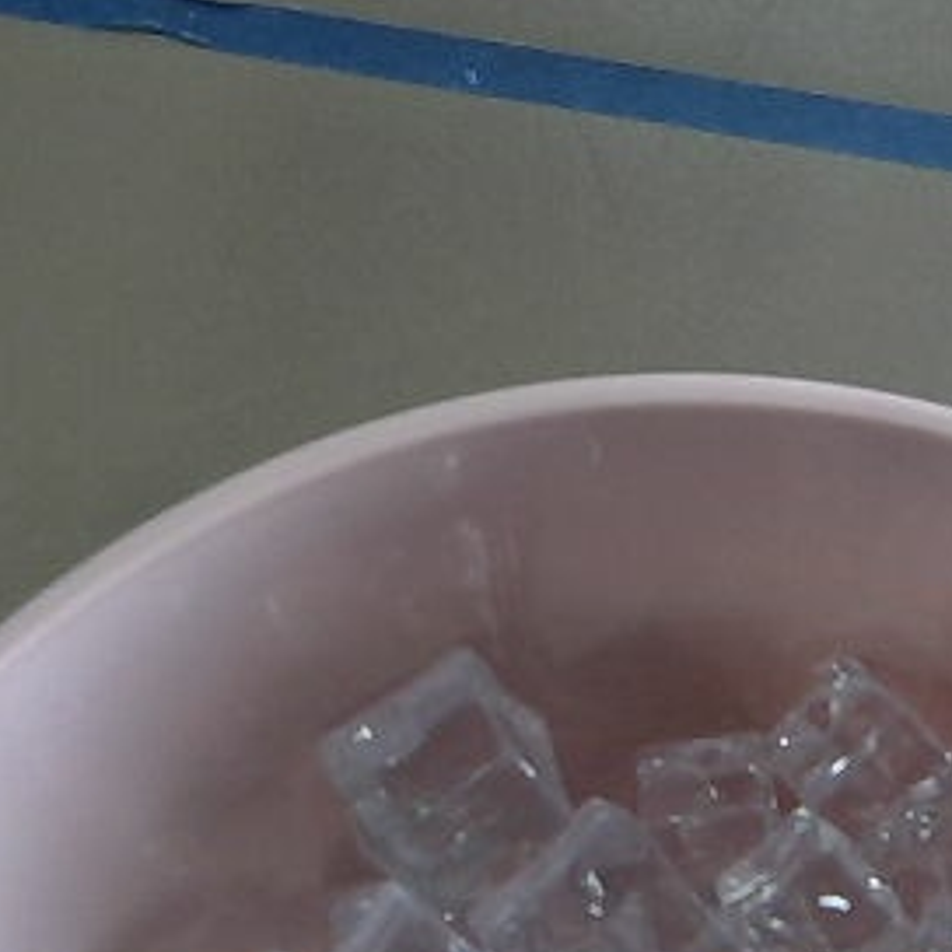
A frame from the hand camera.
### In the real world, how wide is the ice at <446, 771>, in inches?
Something like 1.1 in.

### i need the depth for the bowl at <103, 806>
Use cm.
Depth: 18.6 cm.

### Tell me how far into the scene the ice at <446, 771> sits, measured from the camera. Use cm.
It's about 21.2 cm away.

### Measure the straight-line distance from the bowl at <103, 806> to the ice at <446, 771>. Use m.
I'd say 0.045 m.

